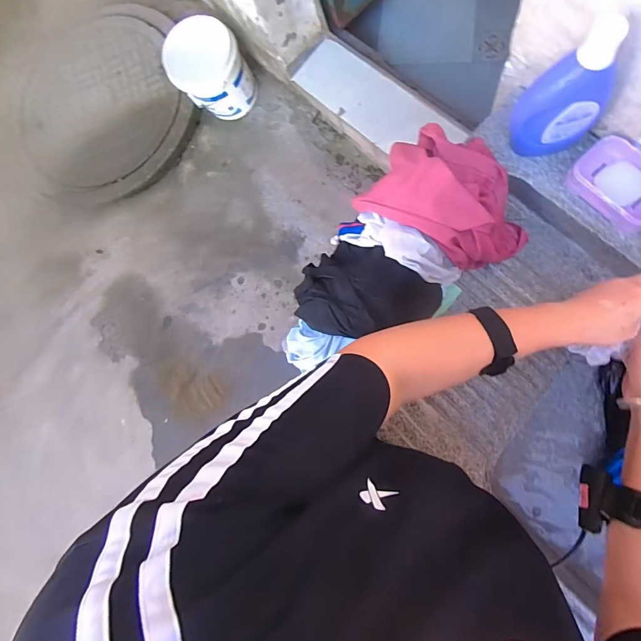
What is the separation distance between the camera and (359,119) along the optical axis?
4.351 ft

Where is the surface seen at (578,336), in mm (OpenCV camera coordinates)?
(260, 16, 366)

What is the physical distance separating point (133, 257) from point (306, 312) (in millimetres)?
1438

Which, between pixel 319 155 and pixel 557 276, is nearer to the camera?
pixel 557 276

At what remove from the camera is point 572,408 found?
0.632m

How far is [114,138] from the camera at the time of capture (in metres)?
1.728

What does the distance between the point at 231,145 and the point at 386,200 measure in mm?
1303

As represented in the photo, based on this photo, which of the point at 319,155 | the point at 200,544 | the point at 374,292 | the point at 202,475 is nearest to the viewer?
the point at 200,544

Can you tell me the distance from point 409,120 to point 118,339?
1.477m

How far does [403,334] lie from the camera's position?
358 mm

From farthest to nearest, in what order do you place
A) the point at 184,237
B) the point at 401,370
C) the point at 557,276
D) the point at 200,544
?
the point at 184,237 → the point at 557,276 → the point at 401,370 → the point at 200,544

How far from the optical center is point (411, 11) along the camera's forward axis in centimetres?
136.7

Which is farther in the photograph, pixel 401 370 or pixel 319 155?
pixel 319 155

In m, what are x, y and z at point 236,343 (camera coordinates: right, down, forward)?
(-0.330, 0.083, 1.635)

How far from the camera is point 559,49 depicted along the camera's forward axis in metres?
0.441

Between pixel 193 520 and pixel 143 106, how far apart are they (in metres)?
1.917

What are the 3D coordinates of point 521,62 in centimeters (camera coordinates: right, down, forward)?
(29.1, -37.3, 50.4)

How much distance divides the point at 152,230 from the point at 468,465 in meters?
1.580

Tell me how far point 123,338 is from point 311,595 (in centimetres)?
176.4

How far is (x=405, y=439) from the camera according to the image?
55.9cm

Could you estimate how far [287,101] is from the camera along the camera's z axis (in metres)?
1.526

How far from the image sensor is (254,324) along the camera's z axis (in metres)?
1.573

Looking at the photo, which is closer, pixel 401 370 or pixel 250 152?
pixel 401 370
